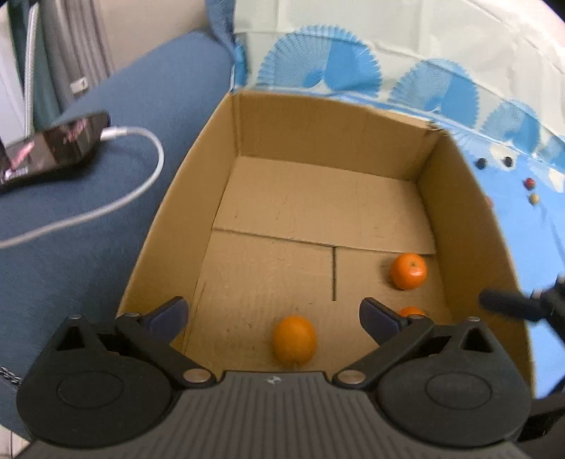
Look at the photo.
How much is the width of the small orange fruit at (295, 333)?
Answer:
Around 36 mm
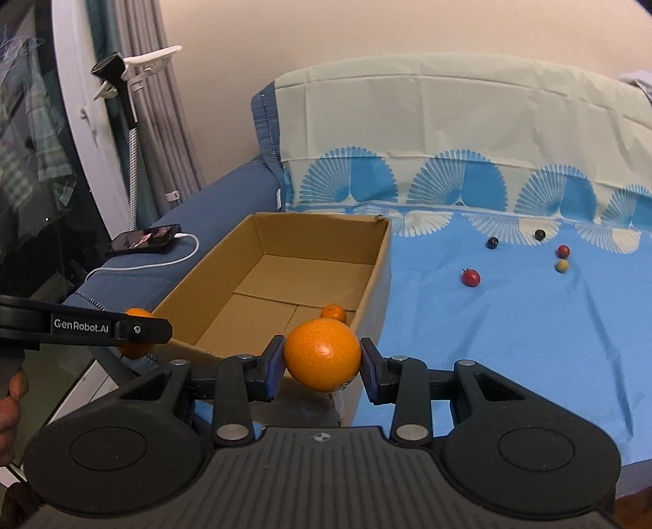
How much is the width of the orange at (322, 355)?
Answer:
Around 32 mm
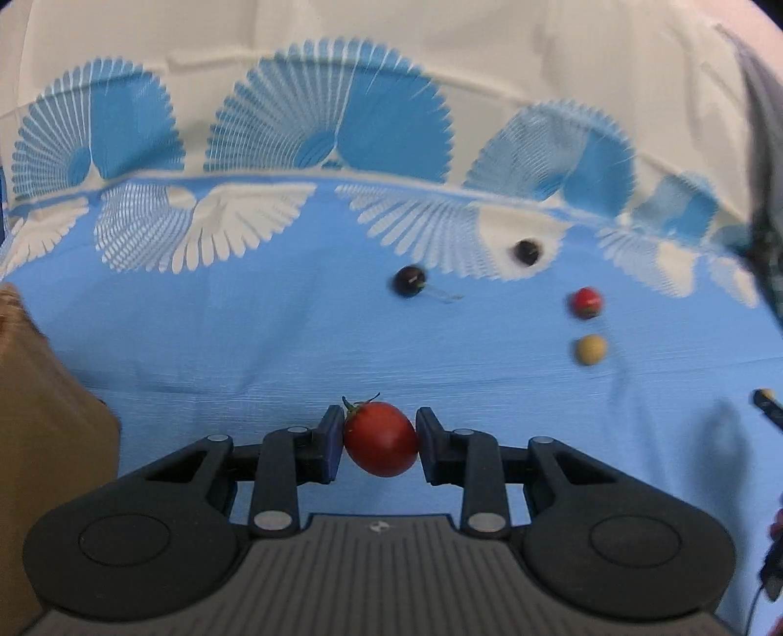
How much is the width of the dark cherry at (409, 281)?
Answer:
Around 28 mm
